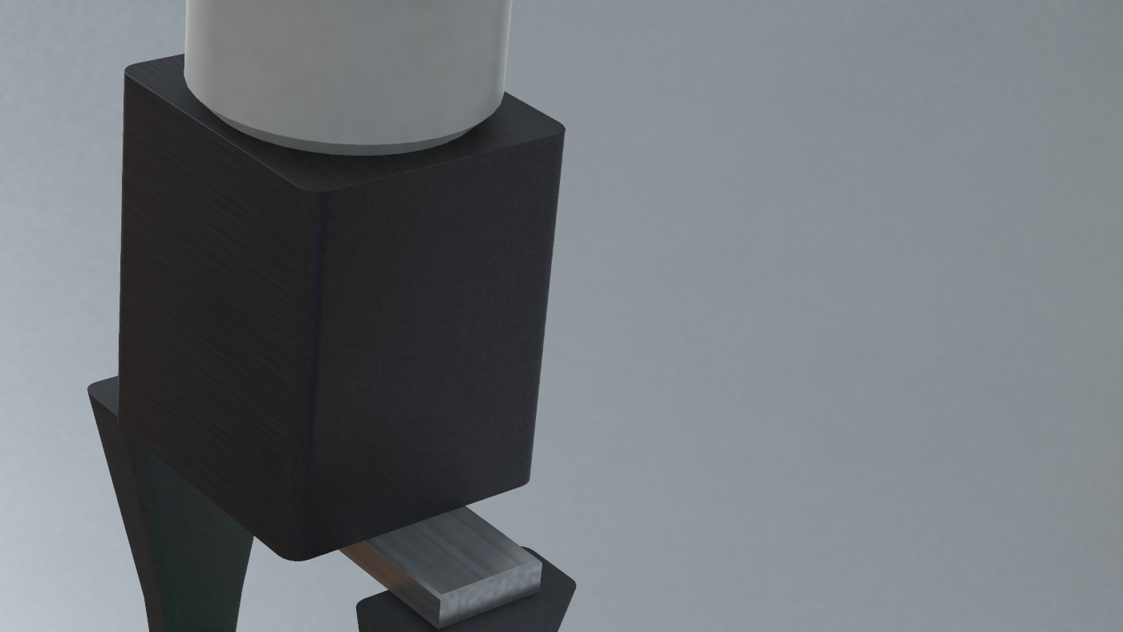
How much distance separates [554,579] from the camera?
40.4 cm

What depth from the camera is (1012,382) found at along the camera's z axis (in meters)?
0.837

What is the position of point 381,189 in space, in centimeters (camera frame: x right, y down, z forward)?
(-2.5, -1.7, 37.0)

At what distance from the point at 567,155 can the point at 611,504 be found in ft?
0.687

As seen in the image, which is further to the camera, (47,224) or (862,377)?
(47,224)

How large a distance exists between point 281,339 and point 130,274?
4.0 centimetres

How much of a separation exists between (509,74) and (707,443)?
0.250 m

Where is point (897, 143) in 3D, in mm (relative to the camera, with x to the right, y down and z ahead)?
(120, -62, 966)

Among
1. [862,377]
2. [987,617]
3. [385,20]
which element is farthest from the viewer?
[862,377]

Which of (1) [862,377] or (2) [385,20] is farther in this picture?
(1) [862,377]

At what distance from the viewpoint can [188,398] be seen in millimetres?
401

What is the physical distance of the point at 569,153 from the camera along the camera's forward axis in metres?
0.965

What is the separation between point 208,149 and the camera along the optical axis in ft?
1.248

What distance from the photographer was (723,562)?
763mm

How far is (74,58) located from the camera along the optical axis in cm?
103.6

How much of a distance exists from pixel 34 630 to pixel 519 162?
40.0 centimetres

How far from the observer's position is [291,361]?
0.376m

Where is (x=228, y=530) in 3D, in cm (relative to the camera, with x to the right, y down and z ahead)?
(-5.6, 3.6, 45.6)

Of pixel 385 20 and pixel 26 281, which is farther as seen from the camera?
pixel 26 281

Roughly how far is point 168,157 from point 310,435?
0.046 m

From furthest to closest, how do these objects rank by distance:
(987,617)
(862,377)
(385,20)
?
(862,377)
(987,617)
(385,20)

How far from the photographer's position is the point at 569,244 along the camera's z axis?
2.992ft

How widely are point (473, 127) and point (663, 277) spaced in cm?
50.7
